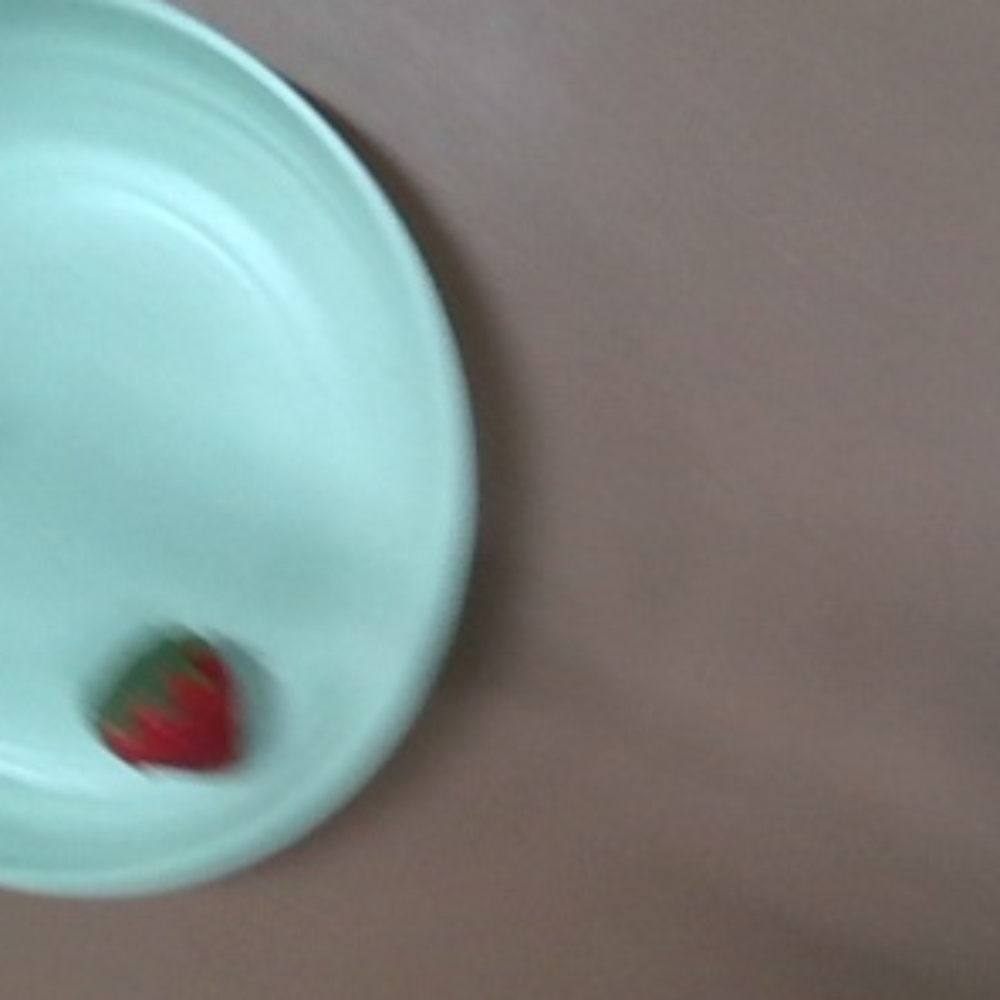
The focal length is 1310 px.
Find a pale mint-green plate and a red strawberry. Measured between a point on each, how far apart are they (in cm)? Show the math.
Pale mint-green plate: at (160, 329), depth ≈ 29.5 cm
Red strawberry: at (167, 714), depth ≈ 28.9 cm
Difference across the image ≈ 8.7 cm
Depth difference = 29.5 - 28.9 = 0.6 cm
Straight-line distance = √(difference across the image² + depth difference²) = √(8.7² + 0.6²) = 8.7 cm
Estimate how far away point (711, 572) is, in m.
0.295
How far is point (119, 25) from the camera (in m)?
0.266
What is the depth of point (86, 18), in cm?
26.7
